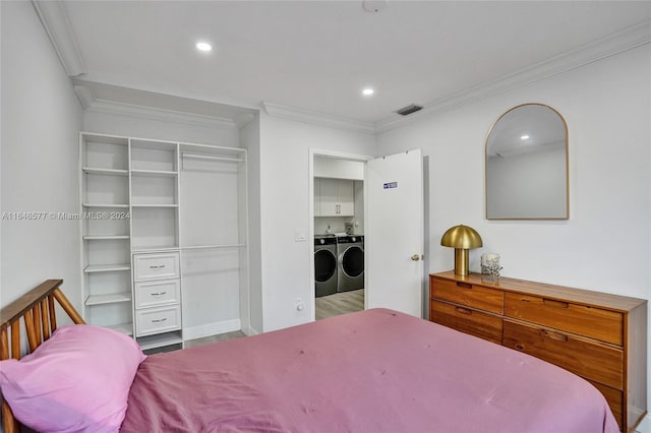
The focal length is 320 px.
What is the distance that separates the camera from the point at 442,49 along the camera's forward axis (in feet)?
7.13

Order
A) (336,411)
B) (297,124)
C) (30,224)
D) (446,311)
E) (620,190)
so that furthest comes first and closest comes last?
1. (297,124)
2. (446,311)
3. (620,190)
4. (30,224)
5. (336,411)

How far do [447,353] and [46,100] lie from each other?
2.55 meters

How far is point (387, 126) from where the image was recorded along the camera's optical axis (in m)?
3.83

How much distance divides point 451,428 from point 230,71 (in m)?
2.58

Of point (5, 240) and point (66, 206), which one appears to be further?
point (66, 206)

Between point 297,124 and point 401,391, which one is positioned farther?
point 297,124

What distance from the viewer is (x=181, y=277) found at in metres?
3.22

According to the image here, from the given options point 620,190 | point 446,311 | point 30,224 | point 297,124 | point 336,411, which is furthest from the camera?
point 297,124

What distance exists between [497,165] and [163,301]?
3.26 metres

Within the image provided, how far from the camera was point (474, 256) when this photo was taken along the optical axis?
2914mm

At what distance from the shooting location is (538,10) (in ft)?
5.82

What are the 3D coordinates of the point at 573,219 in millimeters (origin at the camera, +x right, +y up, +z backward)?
(1775, -18, -2279)

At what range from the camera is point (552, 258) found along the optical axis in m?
2.39

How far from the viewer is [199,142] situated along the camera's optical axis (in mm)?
3494

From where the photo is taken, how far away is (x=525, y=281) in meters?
2.54

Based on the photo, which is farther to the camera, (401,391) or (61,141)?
(61,141)

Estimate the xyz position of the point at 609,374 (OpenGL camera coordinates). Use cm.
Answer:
(162, -90, -182)

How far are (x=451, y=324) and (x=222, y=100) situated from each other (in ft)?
9.45

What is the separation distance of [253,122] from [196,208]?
113 centimetres

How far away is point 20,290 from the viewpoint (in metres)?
1.38

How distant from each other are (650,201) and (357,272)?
3.98 meters

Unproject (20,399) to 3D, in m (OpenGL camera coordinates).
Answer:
(-0.85, -0.51, -0.89)
